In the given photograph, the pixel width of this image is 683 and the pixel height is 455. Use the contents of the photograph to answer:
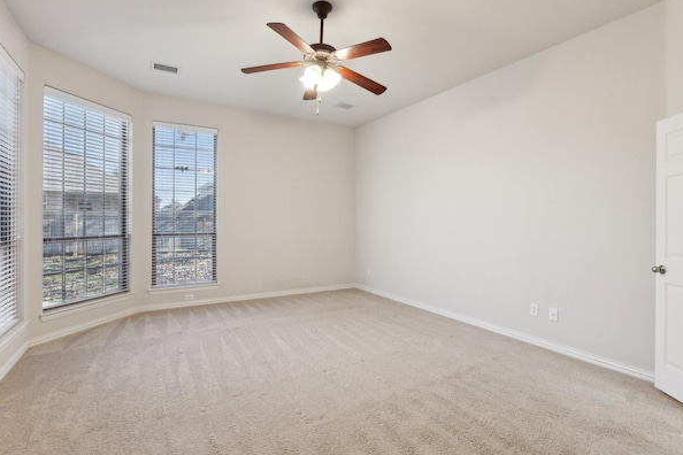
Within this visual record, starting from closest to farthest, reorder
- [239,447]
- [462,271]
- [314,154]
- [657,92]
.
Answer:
[239,447]
[657,92]
[462,271]
[314,154]

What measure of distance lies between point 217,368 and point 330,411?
119cm

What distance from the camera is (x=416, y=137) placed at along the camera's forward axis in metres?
5.10

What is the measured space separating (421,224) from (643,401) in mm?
3018

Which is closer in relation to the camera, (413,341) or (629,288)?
(629,288)

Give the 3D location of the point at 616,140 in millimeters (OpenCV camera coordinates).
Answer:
(2380, -753, 2978)

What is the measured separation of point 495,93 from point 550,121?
78cm

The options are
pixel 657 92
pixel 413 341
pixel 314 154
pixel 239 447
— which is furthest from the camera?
pixel 314 154

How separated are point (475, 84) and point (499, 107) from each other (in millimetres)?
492

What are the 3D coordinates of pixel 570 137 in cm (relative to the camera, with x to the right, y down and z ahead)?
(219, -86, 328)

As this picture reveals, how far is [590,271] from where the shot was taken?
316cm

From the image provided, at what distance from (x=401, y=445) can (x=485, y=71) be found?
3891mm

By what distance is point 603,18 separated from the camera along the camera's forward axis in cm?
292

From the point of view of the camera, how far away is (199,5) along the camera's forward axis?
2.71 meters

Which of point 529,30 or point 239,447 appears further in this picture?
point 529,30

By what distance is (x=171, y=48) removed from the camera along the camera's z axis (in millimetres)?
3407

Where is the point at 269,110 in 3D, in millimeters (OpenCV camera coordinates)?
(-1156, -1875, 5432)

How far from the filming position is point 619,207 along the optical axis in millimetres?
2973

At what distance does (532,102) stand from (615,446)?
304 cm

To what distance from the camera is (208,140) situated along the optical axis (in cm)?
519

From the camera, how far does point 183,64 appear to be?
3769mm

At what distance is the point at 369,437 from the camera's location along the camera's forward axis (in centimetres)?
205

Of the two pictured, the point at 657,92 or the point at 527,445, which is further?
the point at 657,92
